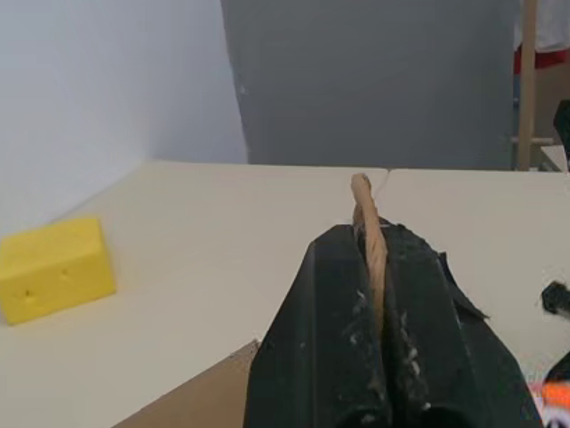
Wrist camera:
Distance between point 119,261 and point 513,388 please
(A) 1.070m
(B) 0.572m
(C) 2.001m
B

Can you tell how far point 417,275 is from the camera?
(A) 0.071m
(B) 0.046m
A

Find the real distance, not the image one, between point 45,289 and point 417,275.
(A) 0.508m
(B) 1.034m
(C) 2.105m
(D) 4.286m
A

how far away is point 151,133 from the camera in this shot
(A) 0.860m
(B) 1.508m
A

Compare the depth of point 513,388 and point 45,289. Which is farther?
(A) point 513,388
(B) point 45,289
B

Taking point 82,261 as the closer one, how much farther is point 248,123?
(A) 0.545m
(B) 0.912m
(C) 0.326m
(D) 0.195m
A

